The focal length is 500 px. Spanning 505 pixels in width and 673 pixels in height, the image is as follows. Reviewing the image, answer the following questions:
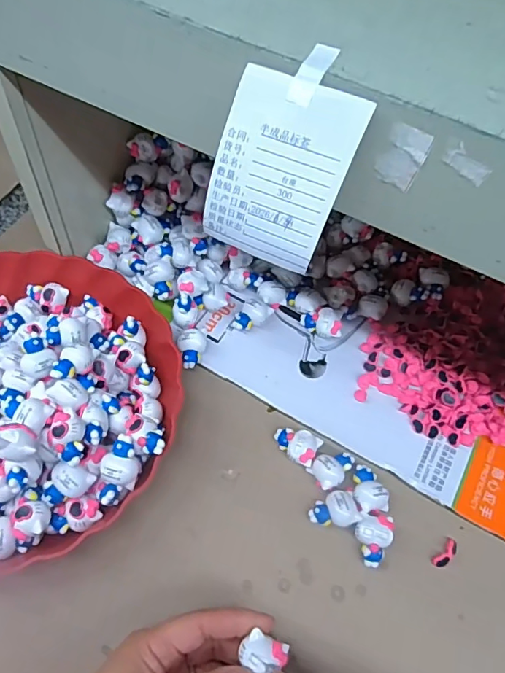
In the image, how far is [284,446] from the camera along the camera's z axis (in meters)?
0.40

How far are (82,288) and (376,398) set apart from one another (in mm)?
267

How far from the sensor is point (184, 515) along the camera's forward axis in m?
0.37

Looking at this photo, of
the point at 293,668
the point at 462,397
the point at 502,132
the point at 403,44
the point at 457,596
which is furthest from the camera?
the point at 462,397

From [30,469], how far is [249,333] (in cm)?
20.5

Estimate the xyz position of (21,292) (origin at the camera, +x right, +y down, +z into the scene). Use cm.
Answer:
(-20.4, -3.9, 43.3)

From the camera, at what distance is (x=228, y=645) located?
30.9 centimetres

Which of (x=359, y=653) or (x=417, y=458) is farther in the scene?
(x=417, y=458)

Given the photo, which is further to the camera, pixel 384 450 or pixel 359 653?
pixel 384 450

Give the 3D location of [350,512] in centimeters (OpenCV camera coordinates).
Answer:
(7.0, 12.7, 36.5)

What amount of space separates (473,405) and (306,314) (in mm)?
154

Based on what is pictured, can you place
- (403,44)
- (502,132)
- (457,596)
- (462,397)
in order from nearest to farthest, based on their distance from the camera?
1. (502,132)
2. (403,44)
3. (457,596)
4. (462,397)

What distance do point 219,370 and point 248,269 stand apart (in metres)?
0.10

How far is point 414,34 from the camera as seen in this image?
208mm

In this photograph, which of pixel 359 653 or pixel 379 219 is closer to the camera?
pixel 379 219

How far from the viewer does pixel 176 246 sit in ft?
1.41

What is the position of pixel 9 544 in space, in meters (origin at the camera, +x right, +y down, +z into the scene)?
(-0.159, 0.135, 0.319)

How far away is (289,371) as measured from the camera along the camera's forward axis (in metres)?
0.42

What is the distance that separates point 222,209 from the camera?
8.47 inches

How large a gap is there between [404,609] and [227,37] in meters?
0.36

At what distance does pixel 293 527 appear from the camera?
37.1cm

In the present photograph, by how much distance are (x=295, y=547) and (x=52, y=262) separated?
304 mm

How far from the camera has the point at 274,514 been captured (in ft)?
1.23
